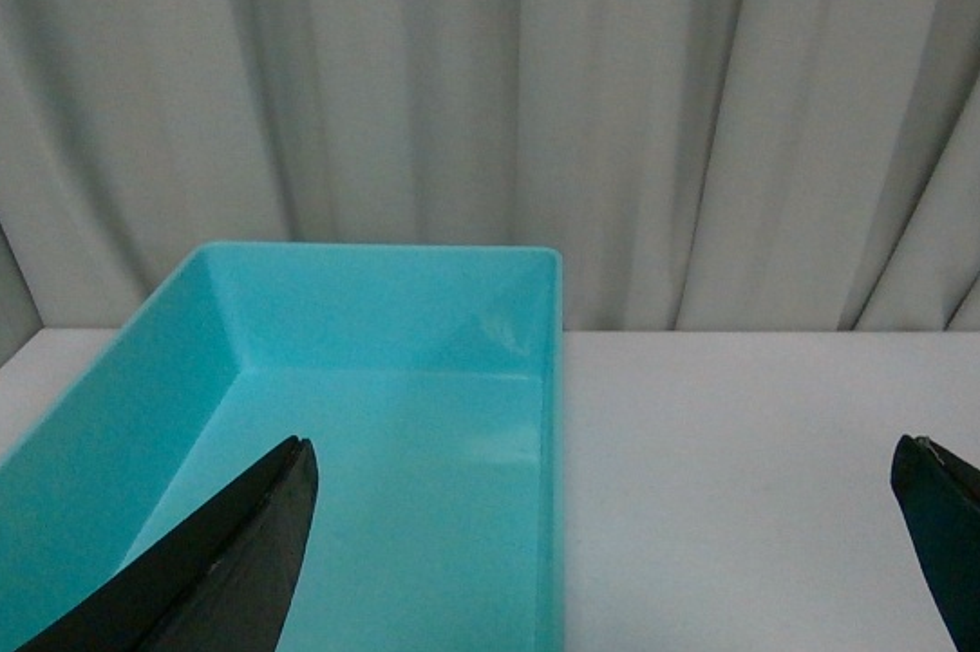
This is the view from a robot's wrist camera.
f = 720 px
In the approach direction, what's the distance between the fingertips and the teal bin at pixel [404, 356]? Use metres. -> 0.340
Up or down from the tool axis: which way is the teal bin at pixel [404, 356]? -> down
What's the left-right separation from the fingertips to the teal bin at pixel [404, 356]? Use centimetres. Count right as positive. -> -9.6
